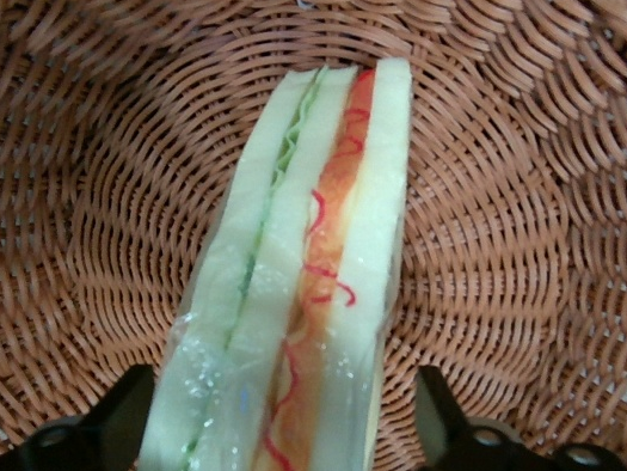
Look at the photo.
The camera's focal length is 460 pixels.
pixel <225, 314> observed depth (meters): 0.117
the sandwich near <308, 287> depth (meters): 0.119
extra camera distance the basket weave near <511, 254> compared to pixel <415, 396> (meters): 0.055
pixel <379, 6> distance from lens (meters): 0.167
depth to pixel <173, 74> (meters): 0.188
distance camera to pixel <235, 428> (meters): 0.104
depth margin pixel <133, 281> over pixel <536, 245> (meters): 0.033
